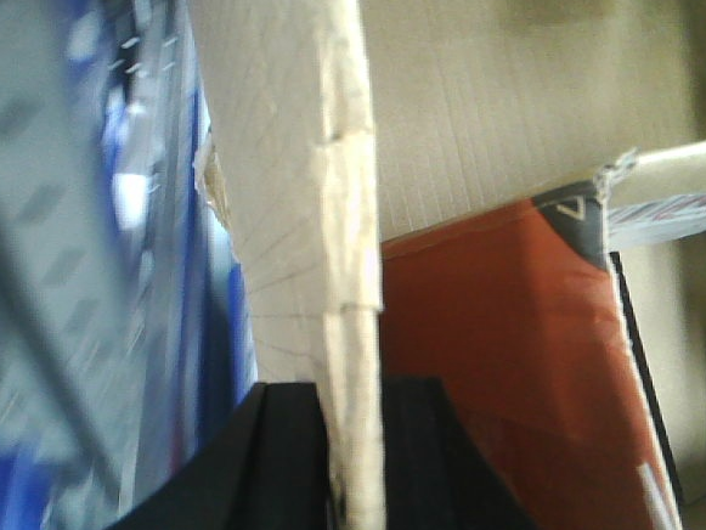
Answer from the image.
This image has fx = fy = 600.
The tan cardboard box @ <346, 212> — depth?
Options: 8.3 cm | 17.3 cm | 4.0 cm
8.3 cm
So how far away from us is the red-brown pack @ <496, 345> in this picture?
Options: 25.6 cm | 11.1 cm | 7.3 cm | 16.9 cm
16.9 cm
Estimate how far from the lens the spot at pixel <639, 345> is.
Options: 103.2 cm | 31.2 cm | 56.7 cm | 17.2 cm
31.2 cm
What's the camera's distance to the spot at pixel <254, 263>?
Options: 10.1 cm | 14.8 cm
14.8 cm
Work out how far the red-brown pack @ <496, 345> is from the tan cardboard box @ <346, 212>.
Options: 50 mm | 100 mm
100 mm
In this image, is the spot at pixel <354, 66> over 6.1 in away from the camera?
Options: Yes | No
No
